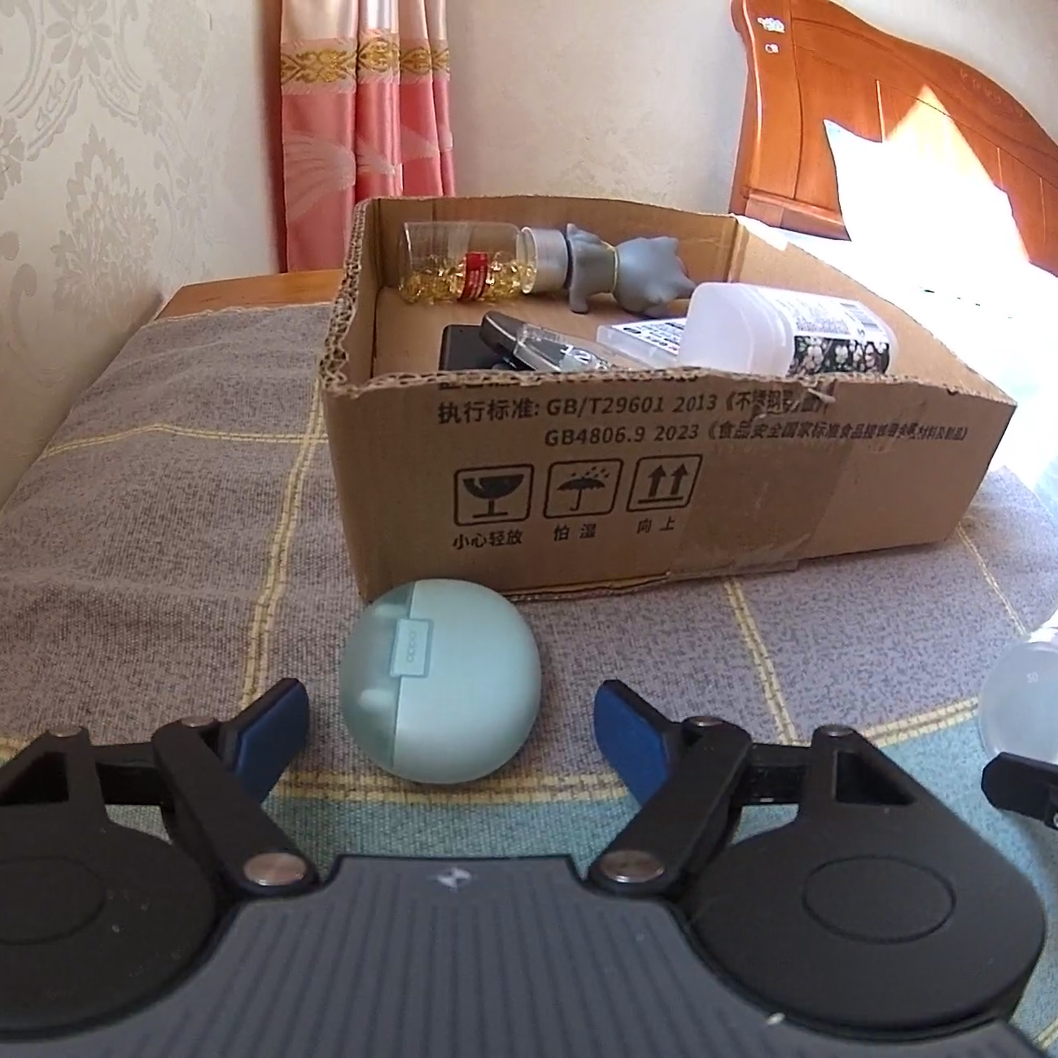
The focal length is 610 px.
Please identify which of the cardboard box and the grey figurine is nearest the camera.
the cardboard box

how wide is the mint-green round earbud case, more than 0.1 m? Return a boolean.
false

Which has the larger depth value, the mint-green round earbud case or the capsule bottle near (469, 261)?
the capsule bottle

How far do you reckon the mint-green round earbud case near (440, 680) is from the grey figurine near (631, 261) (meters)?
0.266 m

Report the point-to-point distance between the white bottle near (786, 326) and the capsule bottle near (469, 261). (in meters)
0.179 m

